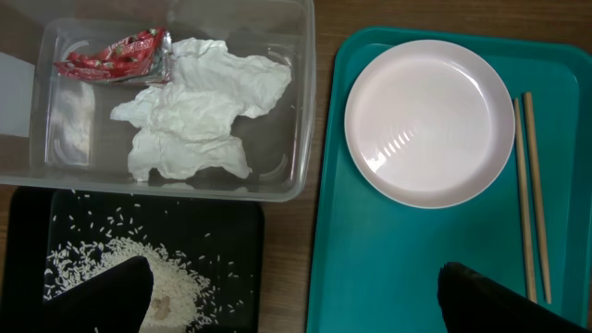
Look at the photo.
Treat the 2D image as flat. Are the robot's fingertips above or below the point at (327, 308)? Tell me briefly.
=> The robot's fingertips appear above the point at (327, 308) in the 2D image.
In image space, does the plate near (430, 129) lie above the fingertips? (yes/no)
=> Yes.
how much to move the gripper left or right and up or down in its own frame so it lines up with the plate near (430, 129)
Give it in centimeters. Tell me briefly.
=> The gripper should go 15.5 cm right and 4.1 cm down.
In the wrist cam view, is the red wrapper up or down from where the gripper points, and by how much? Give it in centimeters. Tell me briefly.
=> The red wrapper is 3.4 cm up.
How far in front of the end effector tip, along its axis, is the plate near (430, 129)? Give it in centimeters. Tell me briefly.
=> About 26.1 cm along the axis.
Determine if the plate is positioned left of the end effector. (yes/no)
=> No
